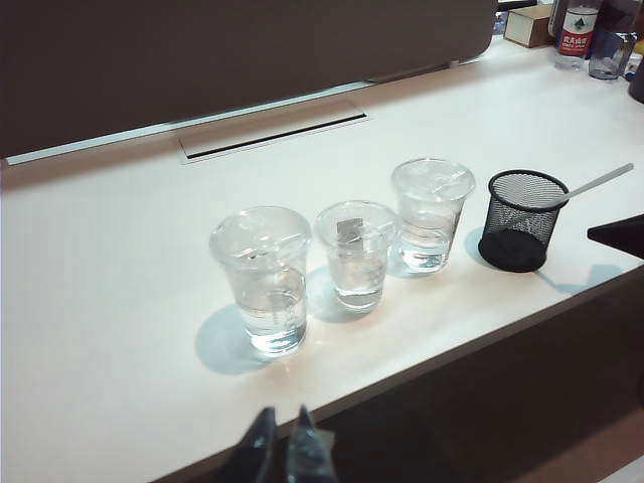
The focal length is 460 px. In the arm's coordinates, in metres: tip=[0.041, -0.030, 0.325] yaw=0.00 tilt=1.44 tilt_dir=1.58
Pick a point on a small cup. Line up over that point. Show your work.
Small cup: pixel (356, 230)
Spot straight below the gripper: below the picture
Gap right in the picture ~ 0.019 m
Gap up in the picture ~ 0.353 m
Picture right, in the arm's axes = (cos(yaw), sin(yaw)) = (cos(0.00), sin(0.00)) = (1.000, 0.000)
Picture up, in the arm's axes = (-sin(yaw), cos(yaw)) = (0.000, 1.000)
Move = gap right * picture right + gap up * picture up = 0.019 * (1.000, 0.000) + 0.353 * (0.000, 1.000) = (0.019, 0.353) m
Goal = tip + move = (0.041, -0.030) + (0.019, 0.353) = (0.060, 0.323) m
Distance to move = sqrt(0.019**2 + 0.353**2) = 0.354 m
Already lined up (within 0.02 m)? 0.354 >= 0.02, so no
